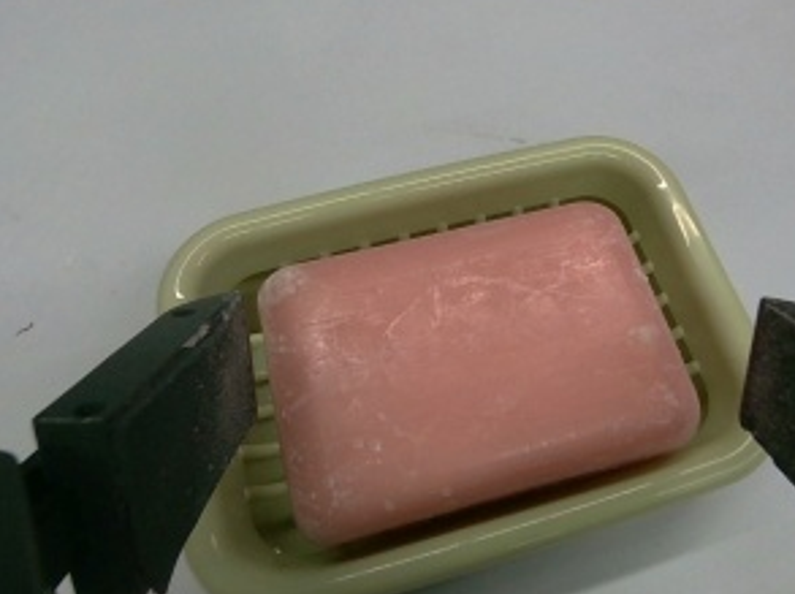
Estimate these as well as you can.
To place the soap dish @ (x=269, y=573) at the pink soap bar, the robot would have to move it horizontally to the right in the image.
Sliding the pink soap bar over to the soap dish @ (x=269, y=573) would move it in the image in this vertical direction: down.
